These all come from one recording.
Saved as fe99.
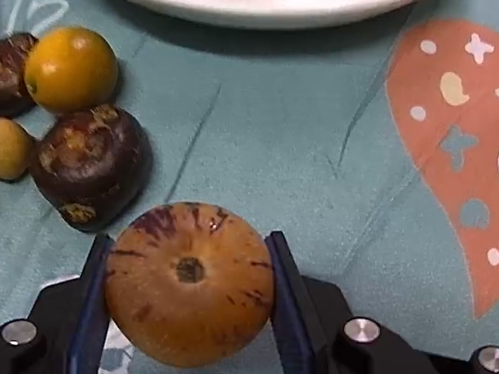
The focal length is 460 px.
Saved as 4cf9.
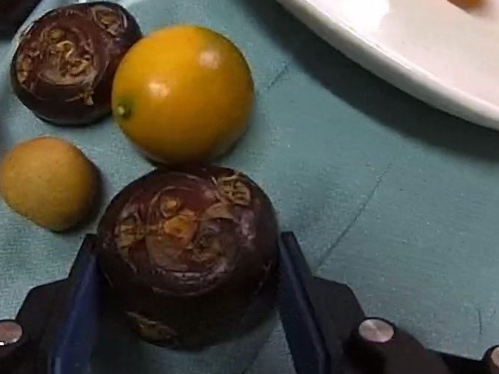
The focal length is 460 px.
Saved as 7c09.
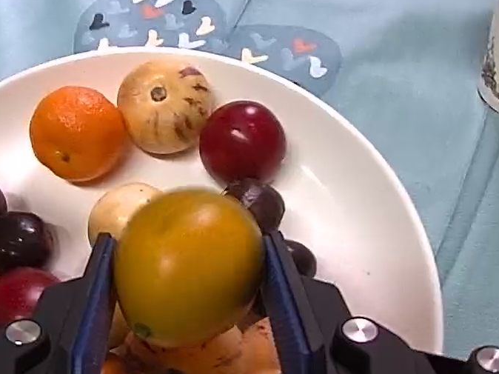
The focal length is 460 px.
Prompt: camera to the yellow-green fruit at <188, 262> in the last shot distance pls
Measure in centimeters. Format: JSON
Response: {"answer_cm": 9.2}

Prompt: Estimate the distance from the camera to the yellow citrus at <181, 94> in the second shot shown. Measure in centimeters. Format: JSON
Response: {"answer_cm": 11.1}

